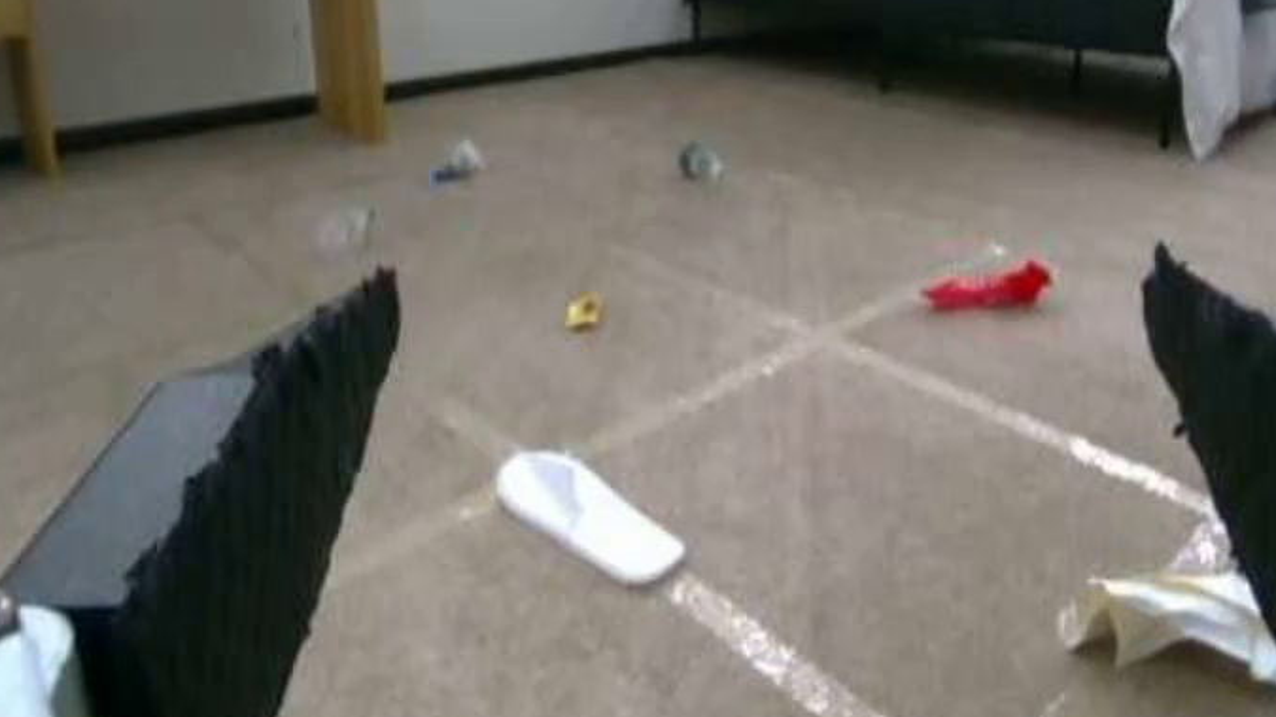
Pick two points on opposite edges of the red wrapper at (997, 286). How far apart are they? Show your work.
Physical size ≈ 23.2 cm
Edge pixels: (923, 292), (1053, 282)
Size in pixels = √((1053 − 923)² + (292 − 282)²) = 130 px
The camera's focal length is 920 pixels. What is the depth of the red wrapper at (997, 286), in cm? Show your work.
Distance = focal length × physical size ÷ size in pixels = 920 × 23.2 ÷ 130 = 164.2 cm
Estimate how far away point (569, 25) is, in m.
3.48
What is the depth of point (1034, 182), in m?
2.30
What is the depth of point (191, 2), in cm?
258.3
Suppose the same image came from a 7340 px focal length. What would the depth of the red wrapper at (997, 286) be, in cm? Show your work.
Distance = focal length × physical size ÷ size in pixels = 7340 × 23.2 ÷ 130 = 1309.9 cm
